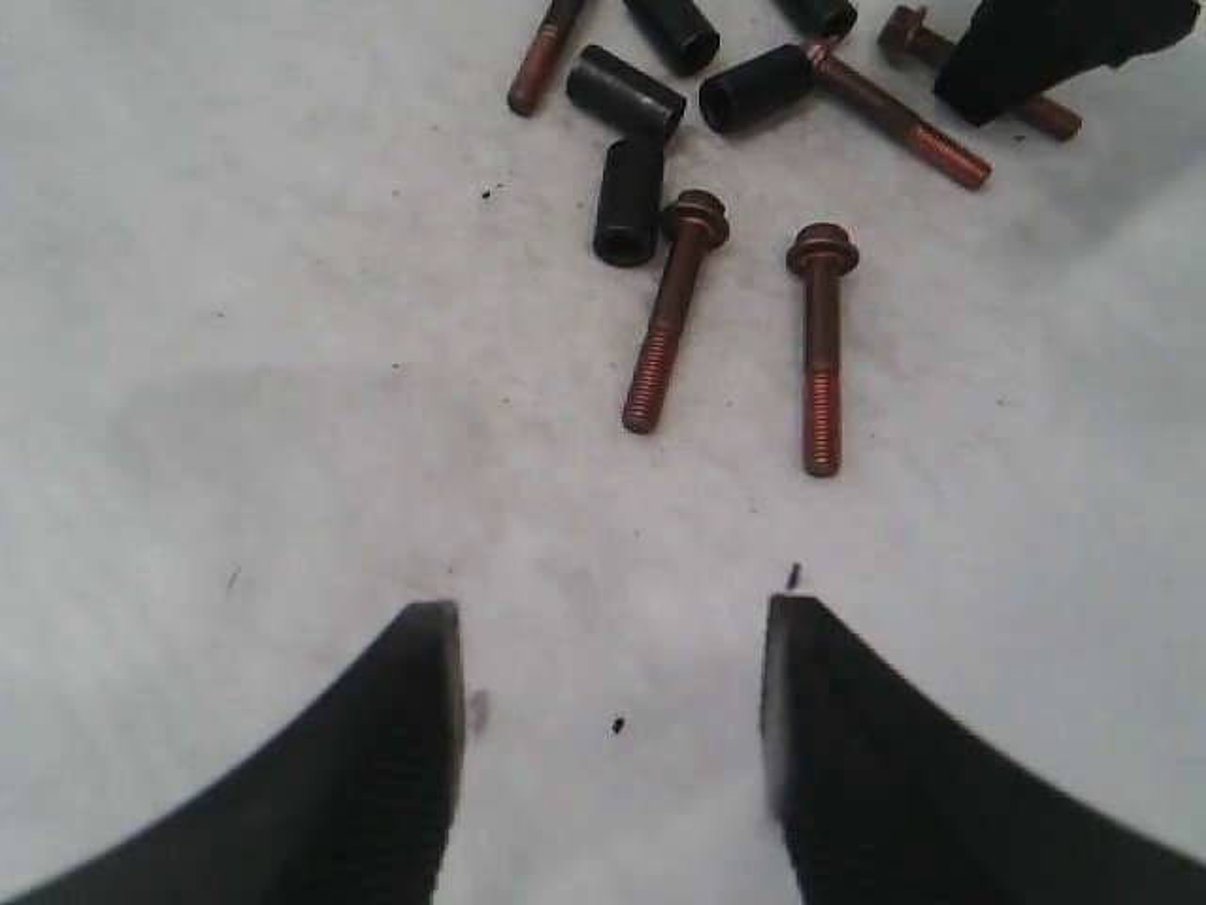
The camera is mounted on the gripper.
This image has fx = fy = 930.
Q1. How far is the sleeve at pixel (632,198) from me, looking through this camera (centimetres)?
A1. 25.5

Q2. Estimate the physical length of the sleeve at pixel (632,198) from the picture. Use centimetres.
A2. 3.9

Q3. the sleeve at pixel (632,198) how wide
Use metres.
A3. 0.017

